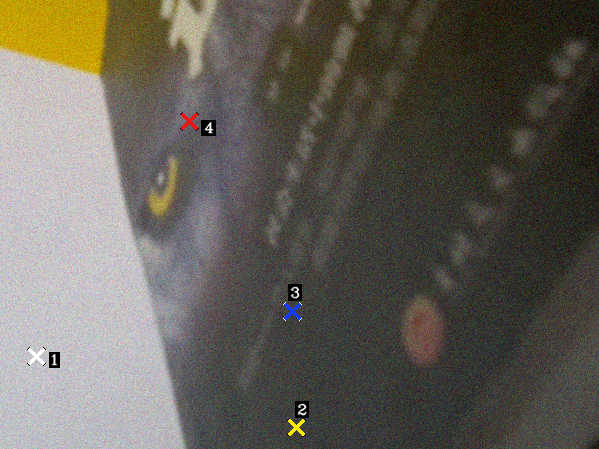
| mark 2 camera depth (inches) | 3.4 |
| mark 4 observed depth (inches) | 5.2 |
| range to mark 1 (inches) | 16.1 |
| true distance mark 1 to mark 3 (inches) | 14.6 |
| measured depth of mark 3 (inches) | 3.5 |
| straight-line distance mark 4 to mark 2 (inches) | 2.7 |
